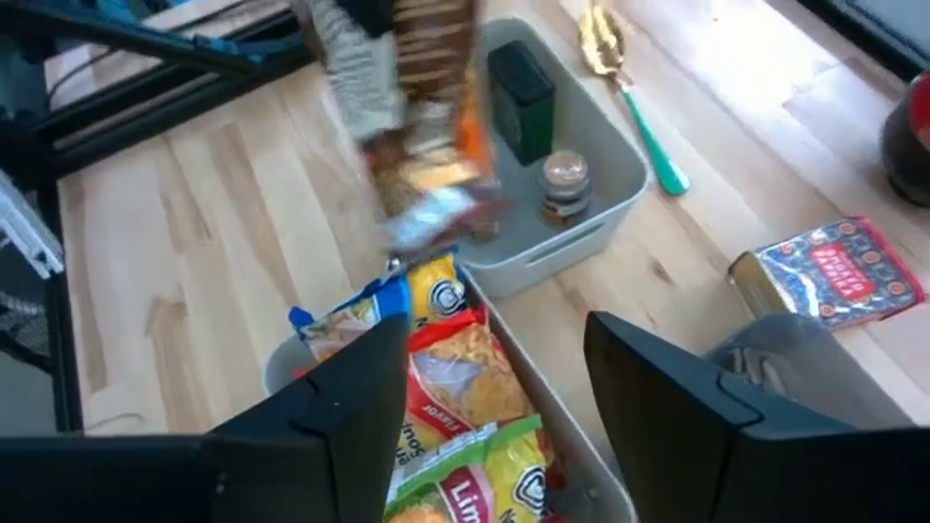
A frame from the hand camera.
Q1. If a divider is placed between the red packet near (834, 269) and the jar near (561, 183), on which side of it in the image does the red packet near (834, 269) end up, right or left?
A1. Right.

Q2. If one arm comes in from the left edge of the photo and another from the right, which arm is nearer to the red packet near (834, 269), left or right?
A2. Right.

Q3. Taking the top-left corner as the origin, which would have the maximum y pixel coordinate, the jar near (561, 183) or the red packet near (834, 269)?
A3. The red packet.

